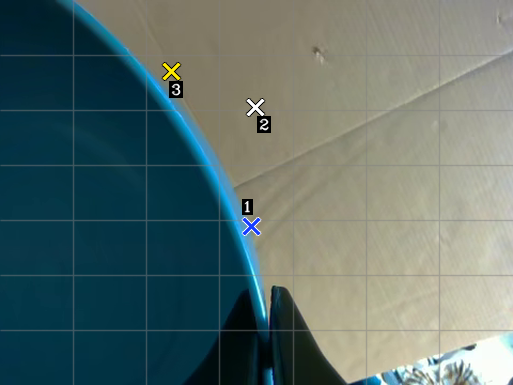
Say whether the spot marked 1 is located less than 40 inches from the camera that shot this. Yes
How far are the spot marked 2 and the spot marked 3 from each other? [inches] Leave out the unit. 5
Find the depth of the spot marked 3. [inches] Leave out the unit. 19
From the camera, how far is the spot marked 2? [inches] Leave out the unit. 19
